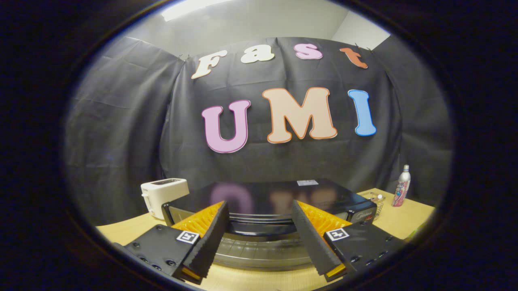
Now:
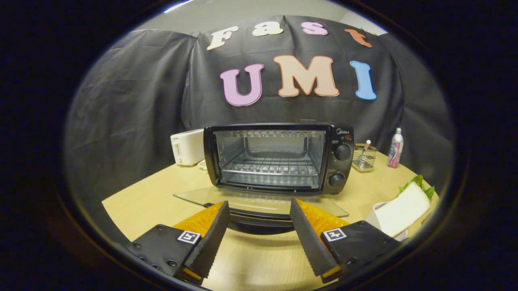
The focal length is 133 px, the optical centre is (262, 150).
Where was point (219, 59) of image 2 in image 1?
[202, 91]
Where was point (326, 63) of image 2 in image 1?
[323, 96]
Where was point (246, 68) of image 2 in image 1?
[230, 106]
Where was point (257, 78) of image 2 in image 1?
[242, 119]
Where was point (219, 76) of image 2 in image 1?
[201, 113]
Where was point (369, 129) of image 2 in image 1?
[369, 169]
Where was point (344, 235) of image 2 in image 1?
on the gripper
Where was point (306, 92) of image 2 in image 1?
[300, 136]
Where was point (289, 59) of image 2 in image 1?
[281, 93]
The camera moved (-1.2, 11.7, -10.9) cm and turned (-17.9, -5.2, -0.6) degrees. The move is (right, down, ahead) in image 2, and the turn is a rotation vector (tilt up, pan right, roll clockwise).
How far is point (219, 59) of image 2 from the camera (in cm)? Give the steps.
Match in image 1: (202, 91)
Lens distortion: too large to triangulate
Depth by eye ≈ 70.6 cm
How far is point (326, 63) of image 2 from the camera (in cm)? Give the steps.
Match in image 1: (323, 96)
Lens distortion: too large to triangulate
Depth by eye ≈ 54.9 cm
